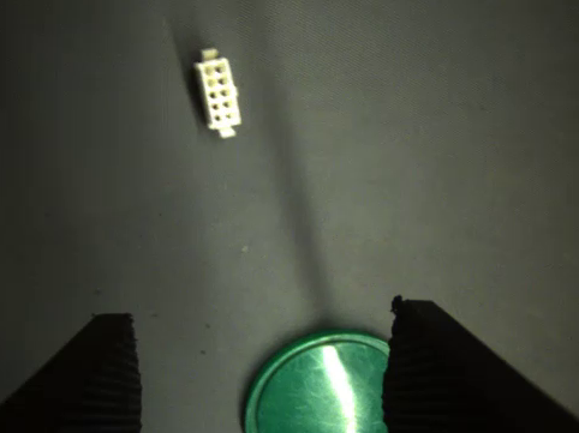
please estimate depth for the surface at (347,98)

0.273 m

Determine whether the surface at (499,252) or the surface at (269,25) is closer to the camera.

the surface at (269,25)

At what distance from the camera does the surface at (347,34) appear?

0.268 m

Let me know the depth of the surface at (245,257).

0.278 m

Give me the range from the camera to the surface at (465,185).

0.289 m

